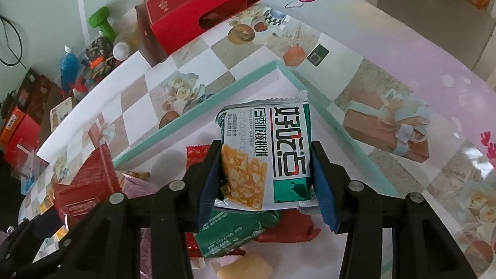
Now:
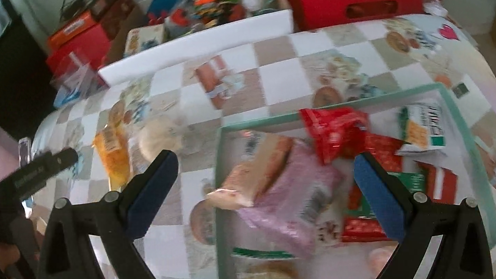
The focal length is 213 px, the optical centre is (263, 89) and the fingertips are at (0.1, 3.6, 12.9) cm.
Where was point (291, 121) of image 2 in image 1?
[137, 155]
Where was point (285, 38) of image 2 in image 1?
[143, 76]
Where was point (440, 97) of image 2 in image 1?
[280, 76]
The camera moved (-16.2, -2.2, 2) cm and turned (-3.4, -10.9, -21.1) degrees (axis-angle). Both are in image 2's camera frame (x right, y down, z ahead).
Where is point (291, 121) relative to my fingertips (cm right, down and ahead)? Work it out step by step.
In image 1: (137, 155)
Lens distortion: too large to triangulate
Depth ≈ 23.3 cm
Right of the camera = (x − centre x) × depth ÷ focal length = (291 − 263) × 23.3 ÷ 213 = 3.1 cm
Down from the camera = (y − centre y) × depth ÷ focal length = (121 − 89) × 23.3 ÷ 213 = 3.5 cm
Offset = (right, down, depth) − fingertips = (3.1, 3.5, 23.3) − (0.1, 3.6, 12.9) = (3.0, -0.1, 10.4) cm
Would the fingertips close on that exact spot? no
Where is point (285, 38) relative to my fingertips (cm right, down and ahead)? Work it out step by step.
In image 1: (143, 76)
Lens distortion: too large to triangulate
Depth ≈ 34.3 cm
Right of the camera ≈ 3.7 cm
Down from the camera ≈ -8.6 cm
Offset = (right, down, depth) − fingertips = (3.7, -8.6, 34.3) − (0.1, 3.6, 12.9) = (3.6, -12.2, 21.4) cm
Would the fingertips close on that exact spot? no
